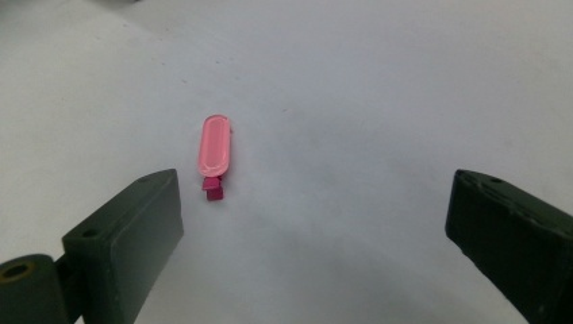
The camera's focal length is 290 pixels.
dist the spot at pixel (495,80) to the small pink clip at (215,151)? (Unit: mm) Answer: 191
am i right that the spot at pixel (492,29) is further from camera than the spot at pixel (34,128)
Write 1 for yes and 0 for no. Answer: 1
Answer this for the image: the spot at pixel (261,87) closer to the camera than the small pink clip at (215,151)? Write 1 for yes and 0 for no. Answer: 0
